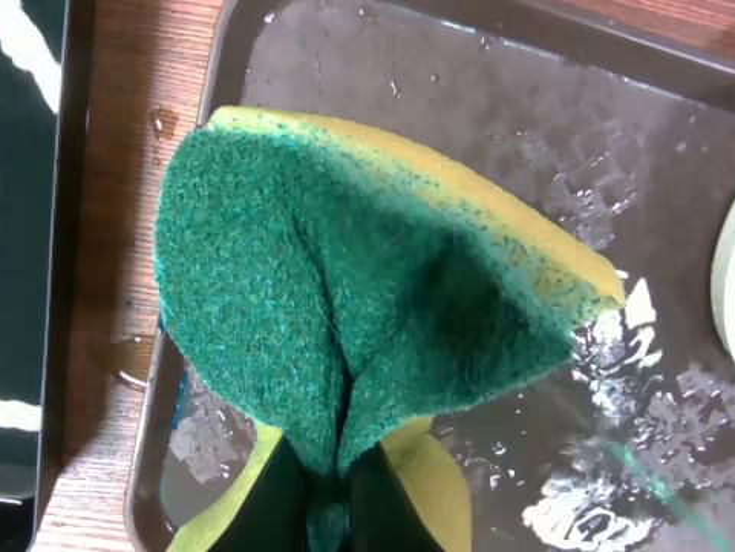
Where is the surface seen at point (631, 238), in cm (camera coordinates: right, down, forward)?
(12.4, -1.8, 24.2)

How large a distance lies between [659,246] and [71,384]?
0.28m

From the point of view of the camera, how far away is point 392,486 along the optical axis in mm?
70

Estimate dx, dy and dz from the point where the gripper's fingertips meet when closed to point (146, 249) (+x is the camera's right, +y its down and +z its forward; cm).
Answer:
(-8.9, -4.6, 11.6)

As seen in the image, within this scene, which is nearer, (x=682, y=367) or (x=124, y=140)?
(x=124, y=140)

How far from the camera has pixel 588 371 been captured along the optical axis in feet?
0.84

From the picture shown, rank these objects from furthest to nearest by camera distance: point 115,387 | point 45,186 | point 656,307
point 656,307
point 115,387
point 45,186

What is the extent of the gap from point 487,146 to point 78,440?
0.23 metres

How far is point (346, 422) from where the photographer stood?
0.08m

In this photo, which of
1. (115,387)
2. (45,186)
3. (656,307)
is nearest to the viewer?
(45,186)

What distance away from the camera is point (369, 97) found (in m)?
0.21

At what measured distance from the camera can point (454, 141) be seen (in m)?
0.22

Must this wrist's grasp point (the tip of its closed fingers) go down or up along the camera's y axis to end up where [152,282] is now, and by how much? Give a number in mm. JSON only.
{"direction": "up", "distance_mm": 31}

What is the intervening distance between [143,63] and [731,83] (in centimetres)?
24.8

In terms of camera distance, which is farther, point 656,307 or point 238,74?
point 656,307

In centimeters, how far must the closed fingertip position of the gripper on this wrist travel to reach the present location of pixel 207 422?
15.8

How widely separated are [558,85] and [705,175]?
0.278 feet

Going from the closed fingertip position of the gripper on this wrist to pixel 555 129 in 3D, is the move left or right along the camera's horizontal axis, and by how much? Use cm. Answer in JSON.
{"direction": "right", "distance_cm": 9.0}

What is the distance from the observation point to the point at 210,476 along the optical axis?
240mm

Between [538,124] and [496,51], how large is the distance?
0.04 metres

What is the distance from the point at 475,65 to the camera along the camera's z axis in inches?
8.35

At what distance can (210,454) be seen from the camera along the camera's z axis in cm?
23.7

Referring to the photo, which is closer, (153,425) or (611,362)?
(153,425)

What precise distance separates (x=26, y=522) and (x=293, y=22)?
0.818 ft

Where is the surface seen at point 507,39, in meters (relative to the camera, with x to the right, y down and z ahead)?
(0.058, -0.099, 0.211)

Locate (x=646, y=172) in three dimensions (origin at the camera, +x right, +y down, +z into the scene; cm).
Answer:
(12.7, -4.7, 23.5)

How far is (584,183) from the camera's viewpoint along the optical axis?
0.761 ft
